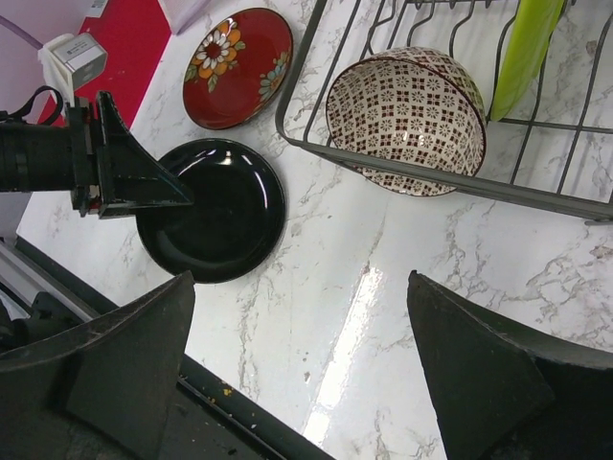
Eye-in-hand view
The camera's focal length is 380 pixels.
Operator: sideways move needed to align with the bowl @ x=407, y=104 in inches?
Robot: 3.2in right.
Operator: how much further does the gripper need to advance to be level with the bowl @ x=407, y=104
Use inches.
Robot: 7.0in.
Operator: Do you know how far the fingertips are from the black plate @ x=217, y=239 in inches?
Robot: approx 10.8in
